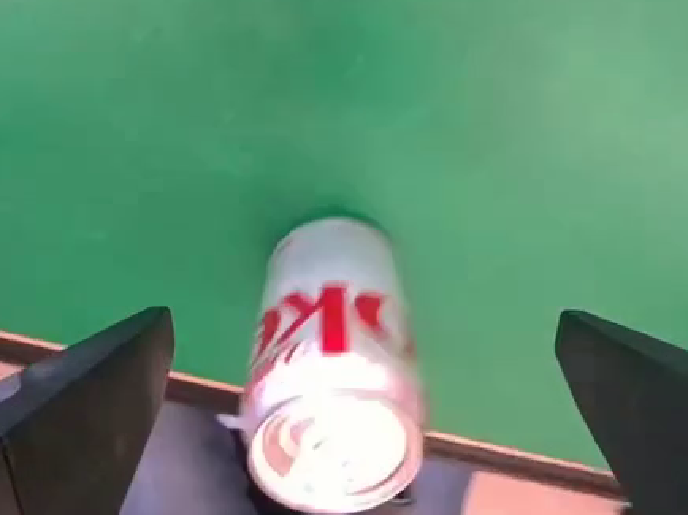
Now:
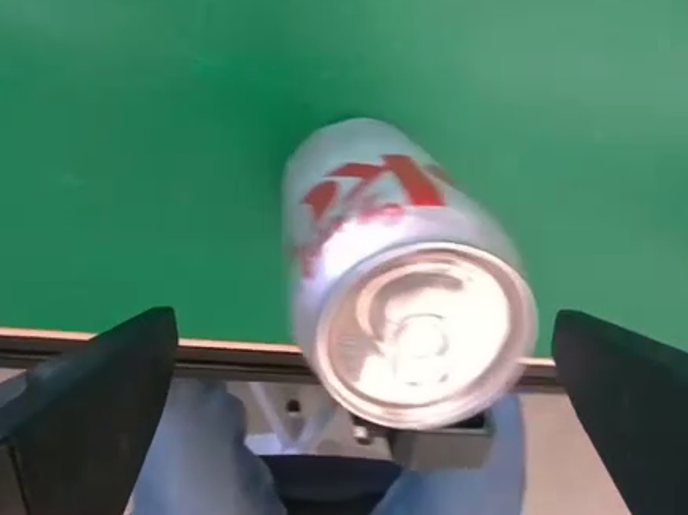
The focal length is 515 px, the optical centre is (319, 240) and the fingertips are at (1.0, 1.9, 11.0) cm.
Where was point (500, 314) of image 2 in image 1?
[399, 442]
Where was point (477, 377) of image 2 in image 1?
[373, 485]
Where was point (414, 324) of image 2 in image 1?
[331, 441]
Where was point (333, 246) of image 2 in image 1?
[269, 380]
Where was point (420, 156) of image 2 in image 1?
[370, 278]
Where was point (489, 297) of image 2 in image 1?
[392, 429]
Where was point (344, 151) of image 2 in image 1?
[300, 273]
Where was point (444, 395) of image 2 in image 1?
[347, 493]
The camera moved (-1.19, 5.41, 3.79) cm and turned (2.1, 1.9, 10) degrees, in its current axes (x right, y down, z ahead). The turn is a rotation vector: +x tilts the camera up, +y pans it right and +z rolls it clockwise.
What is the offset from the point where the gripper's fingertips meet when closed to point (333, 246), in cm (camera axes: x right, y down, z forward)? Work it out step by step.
Same point in image 1: (269, 380)
Lens distortion: small
With the camera's turn undone = (269, 380) rotated by (-2.1, -1.9, -10) degrees = (278, 409)
Shift in y = 409 - 246 = 163 px
Pixels from centre = 409 - 240 = 169 px
Depth = (focal length * move down - pixels from centre * move ahead) / shift = (515 * 5.41 - 169 * 3.79) / 163 = (2786.15 - 640.51) / 163 = 2145.64 / 163 = 13.2 cm
Right of the camera = (x - centre x) * depth / focal length = (333 - 319) * 13.2 / 515 = 0.4 cm
Down from the camera = (y - centre y) * depth / focal length = (246 - 240) * 13.2 / 515 = 0.2 cm
From the fingertips = (right, down, depth) - fingertips = (0.4, 0.2, 13.2) - (1.0, 1.9, 11.0) = (-0.6, -1.7, 2.2) cm
Between the fingers? no
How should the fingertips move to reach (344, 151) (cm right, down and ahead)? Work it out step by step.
Same point in image 1: (300, 273)
Lens distortion: small
With the camera's turn undone = (300, 273) rotated by (-2.1, -1.9, -10) degrees = (291, 296)
Shift in y = 296 - 151 = 145 px
Pixels from centre = 296 - 240 = 56 px
Depth = (focal length * move down - pixels from centre * move ahead) / shift = (515 * 5.41 - 56 * 3.79) / 145 = (2786.15 - 212.24) / 145 = 2573.91 / 145 = 17.8 cm
Right of the camera = (x - centre x) * depth / focal length = (344 - 319) * 17.8 / 515 = 0.9 cm
Down from the camera = (y - centre y) * depth / focal length = (151 - 240) * 17.8 / 515 = -3.1 cm
From the fingertips = (right, down, depth) - fingertips = (0.9, -3.1, 17.8) - (1.0, 1.9, 11.0) = (-0.1, -5.0, 6.8) cm
Between the fingers? no
